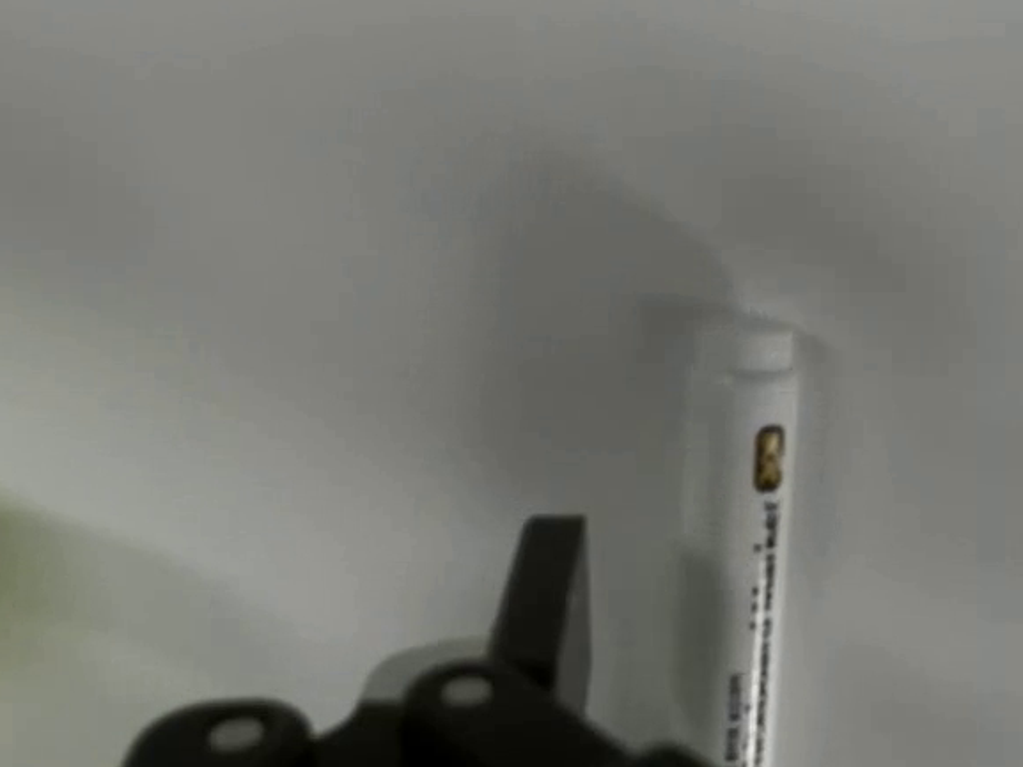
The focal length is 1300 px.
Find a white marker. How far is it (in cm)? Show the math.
Pixel: (743, 438)
Edges: (685, 555), (785, 561)
Apparent size = sqrt((785 - 685)**2 + (561 - 555)**2) = 100 px
True size ~ 1.4 cm
Depth = focal length * true size / apparent size = 1300 * 1.4 / 100 = 18.2 cm
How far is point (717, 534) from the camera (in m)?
0.18
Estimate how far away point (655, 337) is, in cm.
17.8
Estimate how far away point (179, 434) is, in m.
0.19
